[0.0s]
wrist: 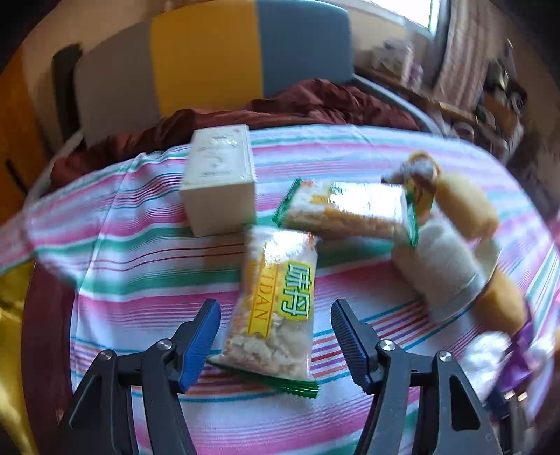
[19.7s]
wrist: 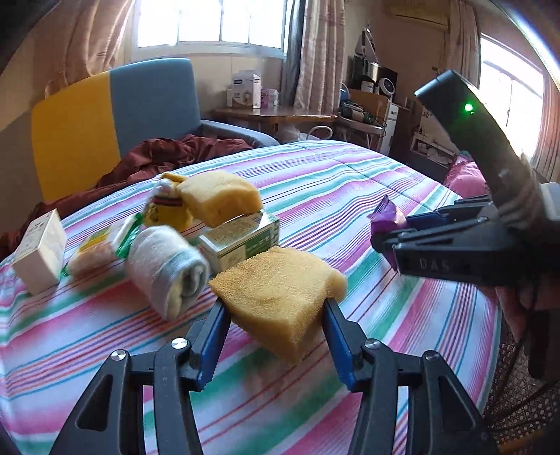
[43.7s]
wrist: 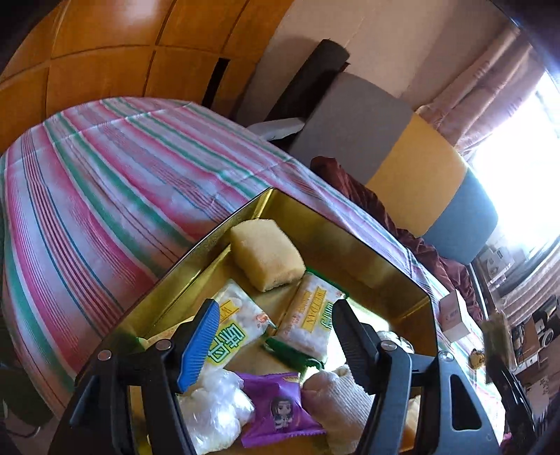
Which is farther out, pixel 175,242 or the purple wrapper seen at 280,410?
pixel 175,242
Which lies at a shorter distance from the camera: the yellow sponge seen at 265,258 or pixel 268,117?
The yellow sponge seen at 265,258, by the look of it.
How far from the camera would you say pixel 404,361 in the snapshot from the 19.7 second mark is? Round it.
I'd estimate 7 centimeters.
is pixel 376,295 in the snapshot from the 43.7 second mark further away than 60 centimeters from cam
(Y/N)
N.
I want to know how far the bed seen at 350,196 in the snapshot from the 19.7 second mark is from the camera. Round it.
I'd estimate 31 centimeters.
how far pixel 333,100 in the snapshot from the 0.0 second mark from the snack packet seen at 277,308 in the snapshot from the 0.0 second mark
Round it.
Approximately 49 centimeters.
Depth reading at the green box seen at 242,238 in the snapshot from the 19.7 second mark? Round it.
The depth is 17 centimeters.
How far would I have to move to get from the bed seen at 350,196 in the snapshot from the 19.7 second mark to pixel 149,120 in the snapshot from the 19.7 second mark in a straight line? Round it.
Somewhere around 81 centimeters.
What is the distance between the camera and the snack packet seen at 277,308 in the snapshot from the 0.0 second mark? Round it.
I'd say 11 centimeters.
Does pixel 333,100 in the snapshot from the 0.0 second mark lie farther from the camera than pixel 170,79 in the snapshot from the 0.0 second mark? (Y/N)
N.
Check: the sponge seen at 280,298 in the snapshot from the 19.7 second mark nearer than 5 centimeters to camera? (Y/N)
N.
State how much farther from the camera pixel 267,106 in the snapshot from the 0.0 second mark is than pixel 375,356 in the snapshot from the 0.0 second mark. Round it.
32 centimeters farther.
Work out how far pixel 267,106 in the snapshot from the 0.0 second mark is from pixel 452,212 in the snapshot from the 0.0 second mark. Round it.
About 40 centimeters.
